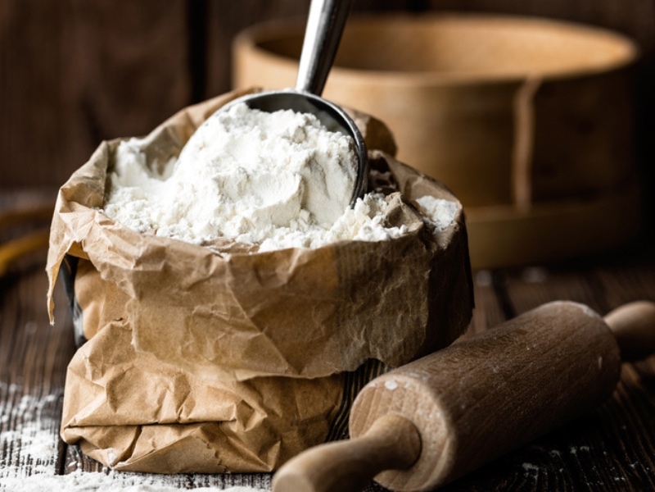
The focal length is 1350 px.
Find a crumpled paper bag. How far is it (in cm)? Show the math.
Pixel: (243, 321)
Edges: (73, 357), (469, 272)
Apparent size = √((469 - 73)² + (357 - 272)²) = 405 px
Actual size ≈ 15.5 cm
Distance = focal length · actual size / apparent size = 1350 · 15.5 / 405 = 51.7 cm
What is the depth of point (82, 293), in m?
0.540
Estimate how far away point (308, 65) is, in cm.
58.7
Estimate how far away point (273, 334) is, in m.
0.496
